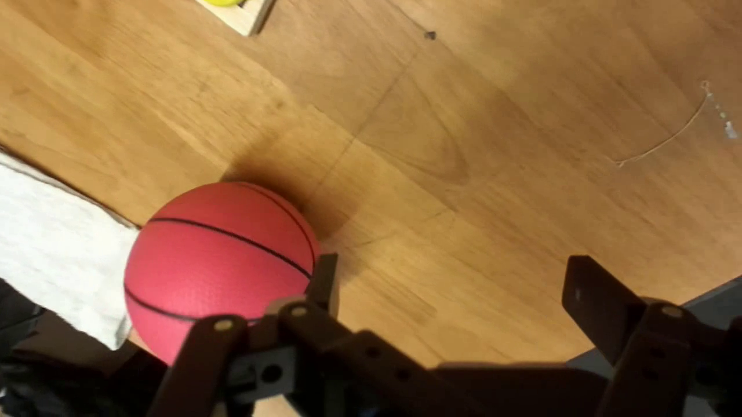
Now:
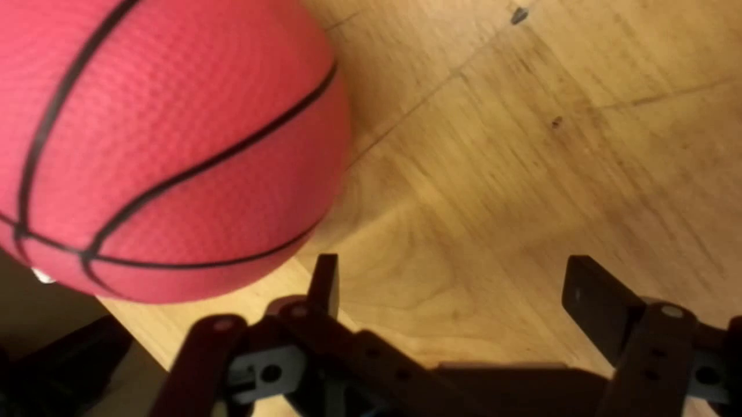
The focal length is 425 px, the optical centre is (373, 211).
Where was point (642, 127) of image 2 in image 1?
[371, 252]
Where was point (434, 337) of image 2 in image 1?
hidden
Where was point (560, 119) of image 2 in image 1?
[335, 251]
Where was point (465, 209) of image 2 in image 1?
hidden
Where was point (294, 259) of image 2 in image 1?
hidden
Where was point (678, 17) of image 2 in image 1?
[363, 209]
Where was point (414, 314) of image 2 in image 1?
hidden
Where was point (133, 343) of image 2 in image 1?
hidden
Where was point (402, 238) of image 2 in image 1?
hidden
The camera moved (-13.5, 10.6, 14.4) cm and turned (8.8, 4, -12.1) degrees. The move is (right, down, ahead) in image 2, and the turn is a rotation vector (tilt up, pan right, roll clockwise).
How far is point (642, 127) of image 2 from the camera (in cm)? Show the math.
Match in image 1: (371, 252)
Lens distortion: small
Corrected for the turn = (371, 252) rotated by (-8.8, -4, 12.1) degrees = (325, 315)
Disparity in x = 325 - 642 = -317 px
Pixels from centre = 325 - 373 = -48 px
Depth = (focal length × move right - pixels from centre × move ahead) / disparity = (425 × (-13.5) - (-48) × 14.4) / (-317) = (-5737.5 - (-691.2)) / (-317) = -5046.3 / (-317) = 15.9 cm
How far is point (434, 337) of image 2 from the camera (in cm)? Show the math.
Match in image 1: hidden, so can't triangulate
Depth by eye ≈ 21.9 cm
